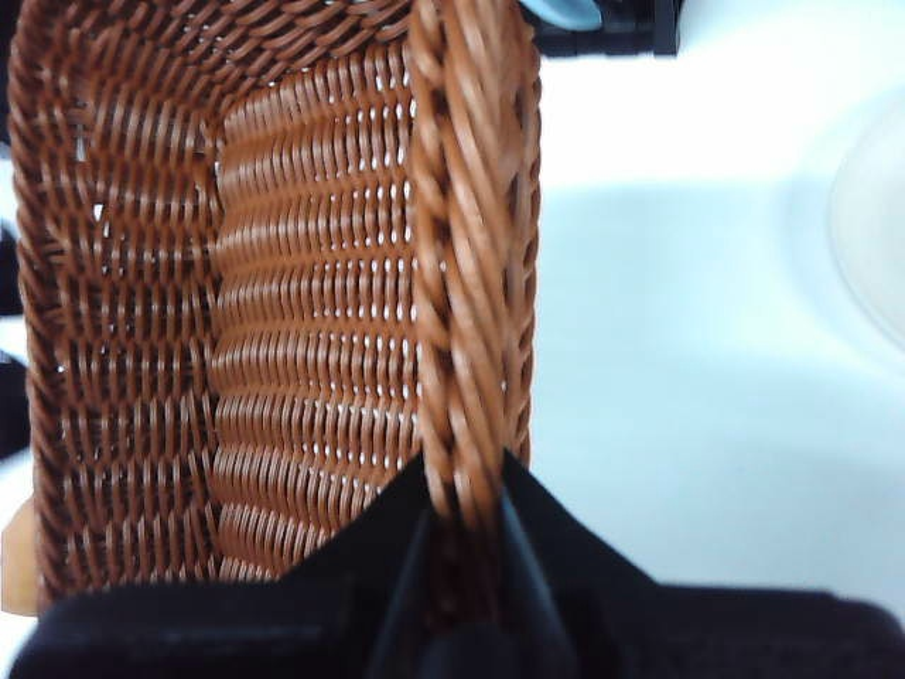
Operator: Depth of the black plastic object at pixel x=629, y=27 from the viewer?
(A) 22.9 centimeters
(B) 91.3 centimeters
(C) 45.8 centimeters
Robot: (C)
